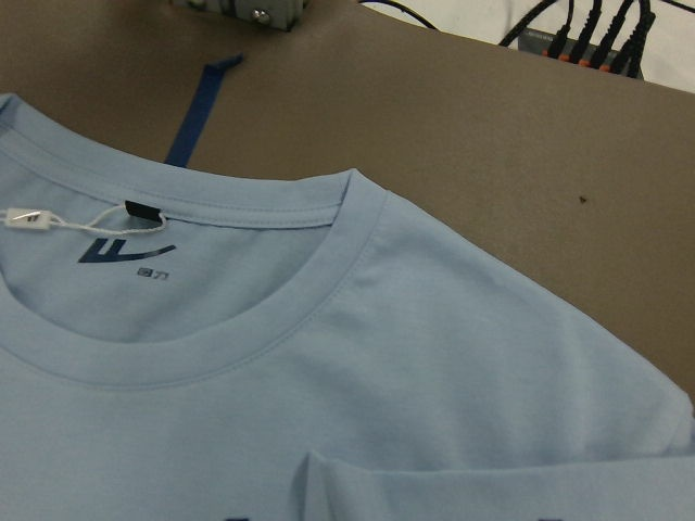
Comparing the spot at (362, 72) and the spot at (531, 456), the smaller distance from the camera belongs to the spot at (531, 456).
The distance from the camera to the spot at (508, 367) is 206 mm.
Between the spot at (425, 172) and the spot at (485, 407), the nearer to the camera turns out to be the spot at (485, 407).
The spot at (463, 59) has a depth from the camera of 259 mm.
The z-distance from the camera to the spot at (498, 191) is 235 mm.
The spot at (425, 172) and the spot at (508, 367) are 95 mm apart.
